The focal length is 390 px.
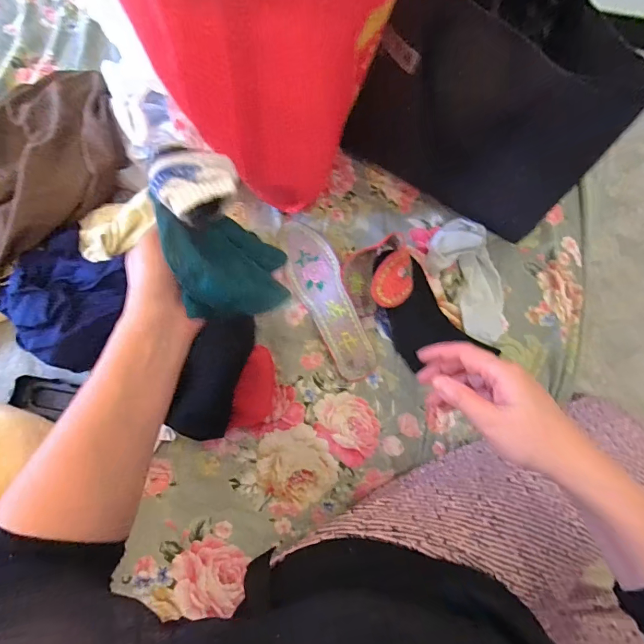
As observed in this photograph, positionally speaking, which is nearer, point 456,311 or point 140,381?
point 140,381

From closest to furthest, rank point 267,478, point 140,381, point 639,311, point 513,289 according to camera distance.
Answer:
point 140,381
point 267,478
point 513,289
point 639,311

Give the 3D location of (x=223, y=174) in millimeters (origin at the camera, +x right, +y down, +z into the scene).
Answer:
(-75, -112, 297)

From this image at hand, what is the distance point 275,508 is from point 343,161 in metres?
0.494

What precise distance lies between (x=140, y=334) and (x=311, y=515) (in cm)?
32.4

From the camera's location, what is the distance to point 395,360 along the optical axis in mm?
511

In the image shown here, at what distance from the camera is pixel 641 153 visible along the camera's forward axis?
1.204 meters

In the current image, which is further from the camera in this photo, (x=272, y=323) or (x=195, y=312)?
(x=272, y=323)

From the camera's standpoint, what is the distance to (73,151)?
1.743 feet

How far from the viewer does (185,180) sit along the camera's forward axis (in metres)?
0.276

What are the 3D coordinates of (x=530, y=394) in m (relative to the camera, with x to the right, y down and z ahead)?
(0.156, 0.055, 0.293)

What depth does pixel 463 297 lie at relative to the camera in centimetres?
52.7

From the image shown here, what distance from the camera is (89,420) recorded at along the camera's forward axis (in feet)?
0.930

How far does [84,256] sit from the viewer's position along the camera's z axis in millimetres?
501

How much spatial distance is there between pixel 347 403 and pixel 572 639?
0.356 metres

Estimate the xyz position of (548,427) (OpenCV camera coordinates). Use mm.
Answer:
(164, 76, 283)

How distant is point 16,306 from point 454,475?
55.0cm

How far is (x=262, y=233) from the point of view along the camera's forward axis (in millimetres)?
557

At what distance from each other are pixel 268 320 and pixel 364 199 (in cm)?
22.7

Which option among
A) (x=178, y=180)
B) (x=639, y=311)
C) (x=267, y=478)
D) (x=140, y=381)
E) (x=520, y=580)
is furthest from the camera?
(x=639, y=311)

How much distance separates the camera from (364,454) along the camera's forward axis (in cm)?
49.5

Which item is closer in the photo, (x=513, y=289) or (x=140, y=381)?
(x=140, y=381)

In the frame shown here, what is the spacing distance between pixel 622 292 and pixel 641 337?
0.411ft
